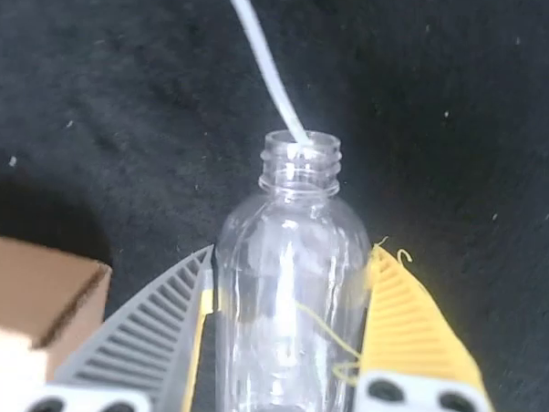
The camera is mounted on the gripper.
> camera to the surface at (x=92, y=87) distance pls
15.3 centimetres
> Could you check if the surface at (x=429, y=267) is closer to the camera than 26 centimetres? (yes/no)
yes
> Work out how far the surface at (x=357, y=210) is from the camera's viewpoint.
16.1 centimetres
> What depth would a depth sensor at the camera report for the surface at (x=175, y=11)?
14.2 centimetres
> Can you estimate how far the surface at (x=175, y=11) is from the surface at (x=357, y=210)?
9.7 centimetres
